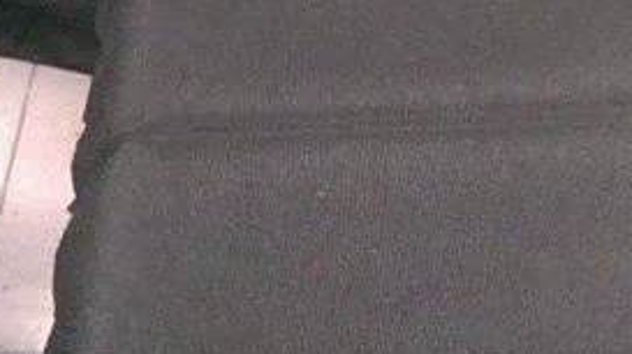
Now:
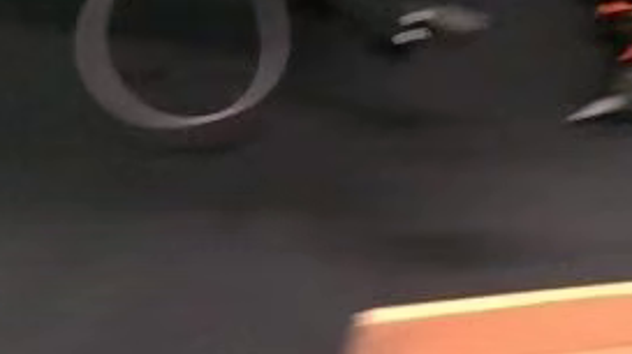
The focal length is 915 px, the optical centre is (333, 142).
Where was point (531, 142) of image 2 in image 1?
out of view
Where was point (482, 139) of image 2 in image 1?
out of view
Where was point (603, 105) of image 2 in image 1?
out of view
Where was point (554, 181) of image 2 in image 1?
out of view
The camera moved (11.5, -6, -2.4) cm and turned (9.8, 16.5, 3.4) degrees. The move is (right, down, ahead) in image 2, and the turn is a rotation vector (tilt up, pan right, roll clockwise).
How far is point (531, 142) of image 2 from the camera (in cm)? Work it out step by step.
In image 1: out of view, so can't triangulate
Depth ≈ 47.5 cm
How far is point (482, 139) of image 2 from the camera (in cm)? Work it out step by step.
In image 1: out of view, so can't triangulate
Depth ≈ 46.9 cm
